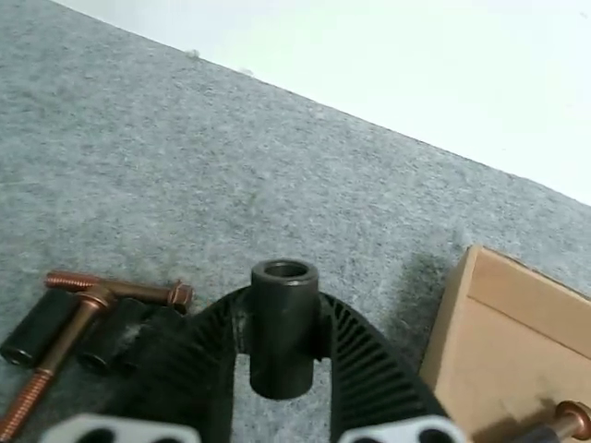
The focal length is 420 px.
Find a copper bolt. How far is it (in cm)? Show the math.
Pixel: (177, 295)
Edges: (49, 271), (191, 299)
Apparent size = sqrt((191 - 49)^2 + (299 - 271)^2) = 145 px
Physical size ≈ 7.6 cm
Distance from the camera = focal length * physical size / apparent size = 420 * 7.6 / 145 = 22.0 cm
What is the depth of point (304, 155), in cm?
38.3
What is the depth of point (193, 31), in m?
0.462
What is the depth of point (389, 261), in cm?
30.8
